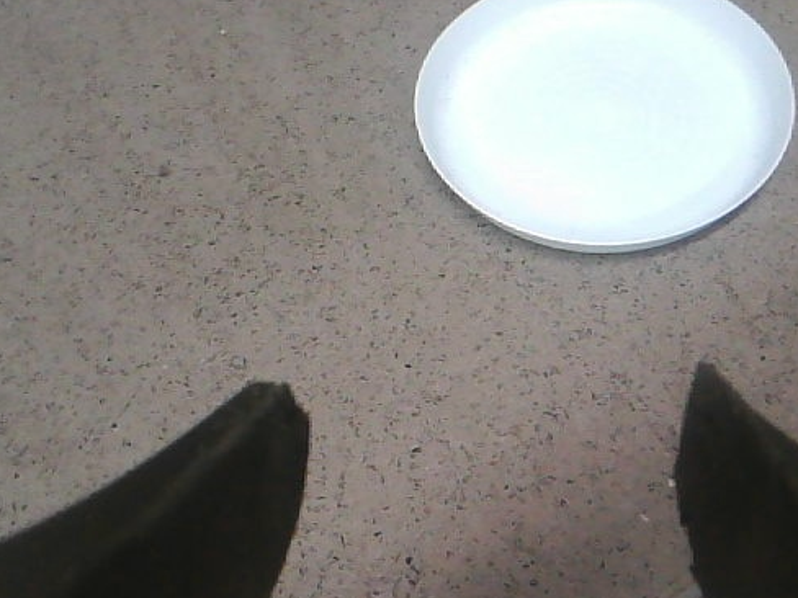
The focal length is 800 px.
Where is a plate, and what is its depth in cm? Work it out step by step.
Pixel: (605, 108)
Edges: (416, 110), (793, 110)
Apparent size = 793 - 416 = 377 px
Physical size ≈ 18.1 cm
Distance from the camera = focal length × physical size / apparent size = 800 × 18.1 / 377 = 38.4 cm
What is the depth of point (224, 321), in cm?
35.9
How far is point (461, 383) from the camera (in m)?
0.34
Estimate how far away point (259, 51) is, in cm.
45.4
